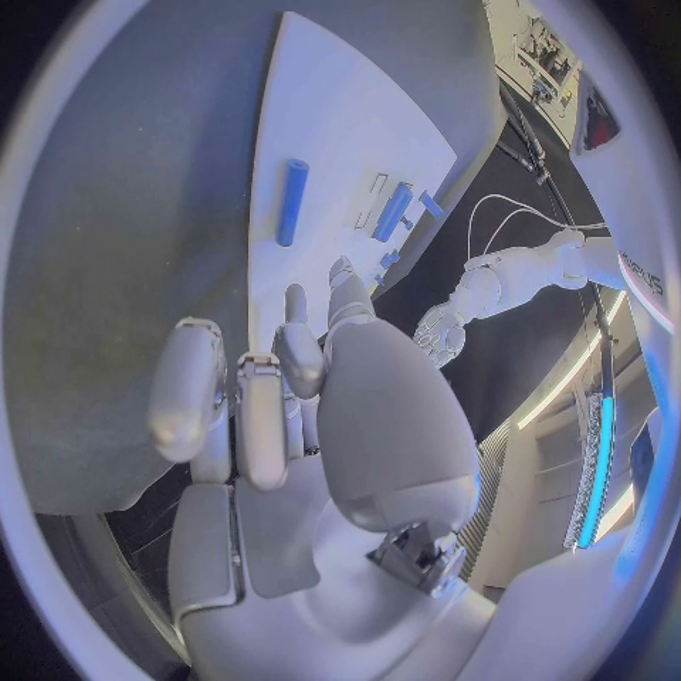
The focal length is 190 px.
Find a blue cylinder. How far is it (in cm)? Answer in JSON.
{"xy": [297, 170], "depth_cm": 9.2}
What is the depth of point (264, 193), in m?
0.101
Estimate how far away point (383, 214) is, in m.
0.193
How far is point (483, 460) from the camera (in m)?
1.261
